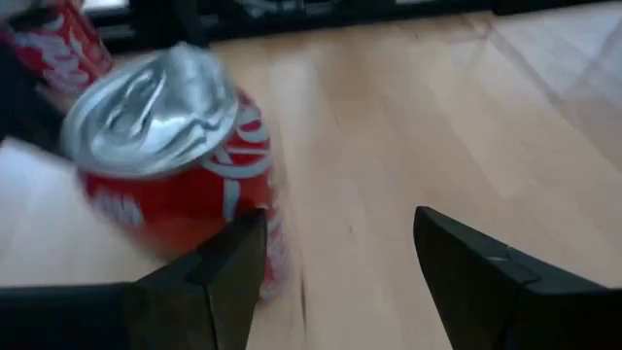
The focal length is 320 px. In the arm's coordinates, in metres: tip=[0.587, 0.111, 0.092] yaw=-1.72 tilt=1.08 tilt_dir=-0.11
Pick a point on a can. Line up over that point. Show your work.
Can: pixel (185, 185)
Spot straight below the gripper: (339, 312)
Error right in the picture ≈ -0.047 m
Error up in the picture ≈ 0.001 m
Picture right, in the arm's axes = (cos(yaw), sin(yaw)) = (cos(-1.72), sin(-1.72)) = (-0.149, -0.989)
Picture up, in the arm's axes = (-sin(yaw), cos(yaw)) = (0.989, -0.149)
Move = error right · picture right + error up · picture up = -0.047 · (-0.149, -0.989) + 0.001 · (0.989, -0.149) = (0.008, 0.046) m
New position = tip + move = (0.587, 0.111) + (0.008, 0.046) = (0.595, 0.157) m
Distance to move = √(0.008² + 0.046²) = 0.047 m
Lined up before moving (within 0.02 m)? 0.047 ≥ 0.02, so no
